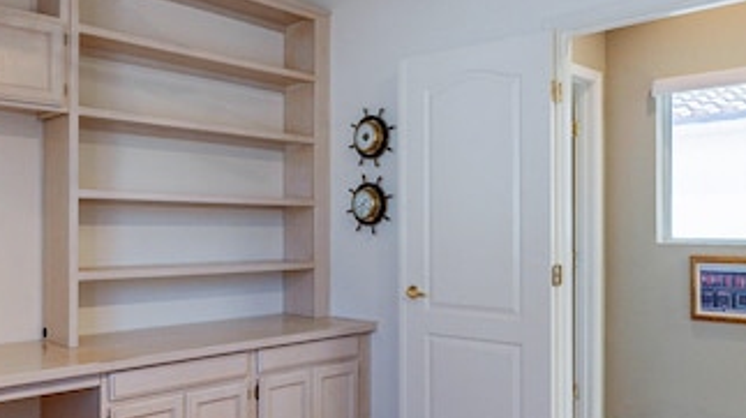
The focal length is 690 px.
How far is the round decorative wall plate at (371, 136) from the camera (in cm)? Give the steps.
Edge pixels: (376, 111), (376, 165)
Actual size ≈ 29.3 cm
Apparent size = 165 - 111 = 54 px
Depth = focal length * actual size / apparent size = 690 * 29.3 / 54 = 374.4 cm
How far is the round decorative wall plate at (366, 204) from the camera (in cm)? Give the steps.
Edge pixels: (365, 174), (366, 229)
Actual size ≈ 29.4 cm
Apparent size = sqrt((366 - 365)^2 + (229 - 174)^2) = 55 px
Depth = focal length * actual size / apparent size = 690 * 29.4 / 55 = 368.8 cm
